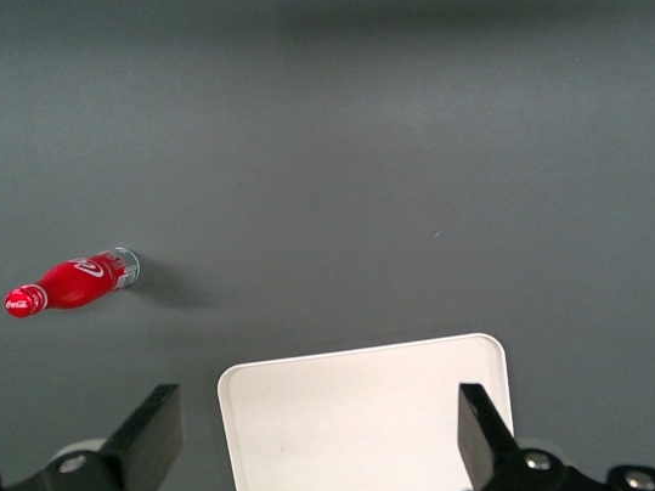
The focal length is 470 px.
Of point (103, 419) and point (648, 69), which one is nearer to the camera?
point (648, 69)

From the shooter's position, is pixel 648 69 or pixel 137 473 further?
pixel 648 69

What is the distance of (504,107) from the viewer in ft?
1.875

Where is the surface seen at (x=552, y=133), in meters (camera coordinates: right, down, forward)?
(0.283, -0.141, 0.572)

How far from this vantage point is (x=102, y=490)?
97mm

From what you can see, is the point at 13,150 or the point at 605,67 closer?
the point at 605,67

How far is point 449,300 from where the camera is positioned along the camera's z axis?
60.4 cm

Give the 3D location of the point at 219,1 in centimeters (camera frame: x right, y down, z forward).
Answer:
(-13.4, -30.3, 57.4)

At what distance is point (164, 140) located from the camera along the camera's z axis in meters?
0.599

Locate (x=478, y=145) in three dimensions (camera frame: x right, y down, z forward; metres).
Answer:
(0.190, -0.126, 0.579)

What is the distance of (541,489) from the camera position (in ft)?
0.279

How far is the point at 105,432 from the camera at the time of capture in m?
0.650

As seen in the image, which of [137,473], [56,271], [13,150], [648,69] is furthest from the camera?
[13,150]

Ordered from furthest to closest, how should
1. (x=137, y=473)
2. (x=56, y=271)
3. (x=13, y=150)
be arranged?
(x=13, y=150)
(x=56, y=271)
(x=137, y=473)

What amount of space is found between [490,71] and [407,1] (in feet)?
0.437

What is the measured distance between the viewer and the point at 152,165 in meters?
0.604

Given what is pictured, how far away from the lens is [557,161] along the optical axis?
57.6cm

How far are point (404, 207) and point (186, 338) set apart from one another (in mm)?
333

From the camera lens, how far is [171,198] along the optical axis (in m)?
0.608

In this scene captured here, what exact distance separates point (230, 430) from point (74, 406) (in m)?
0.215

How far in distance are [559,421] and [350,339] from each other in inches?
11.79

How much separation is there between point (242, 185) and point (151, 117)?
0.473ft

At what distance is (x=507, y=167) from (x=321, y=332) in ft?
1.047
